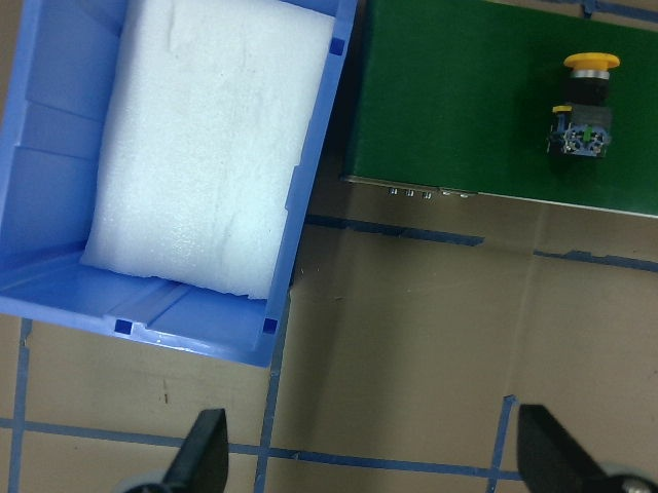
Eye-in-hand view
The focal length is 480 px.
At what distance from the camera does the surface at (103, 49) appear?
38.1 centimeters

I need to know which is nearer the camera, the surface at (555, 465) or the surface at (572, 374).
The surface at (555, 465)

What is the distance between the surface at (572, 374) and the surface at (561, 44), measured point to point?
31.9 centimeters

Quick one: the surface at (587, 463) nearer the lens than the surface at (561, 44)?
Yes

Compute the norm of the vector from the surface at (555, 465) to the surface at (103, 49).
41.4 centimeters

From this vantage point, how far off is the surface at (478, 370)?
48.3 centimeters

